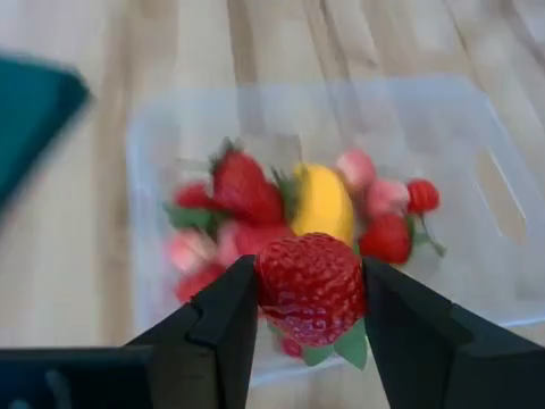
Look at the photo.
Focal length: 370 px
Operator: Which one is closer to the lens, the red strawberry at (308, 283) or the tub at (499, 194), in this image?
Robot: The red strawberry is the nearer one.
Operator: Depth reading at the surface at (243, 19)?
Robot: The camera is 13.3 inches from the surface at (243, 19).
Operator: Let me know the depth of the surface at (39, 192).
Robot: Close to 9.4 inches.
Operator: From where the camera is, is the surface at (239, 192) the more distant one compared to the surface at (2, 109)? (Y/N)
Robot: N
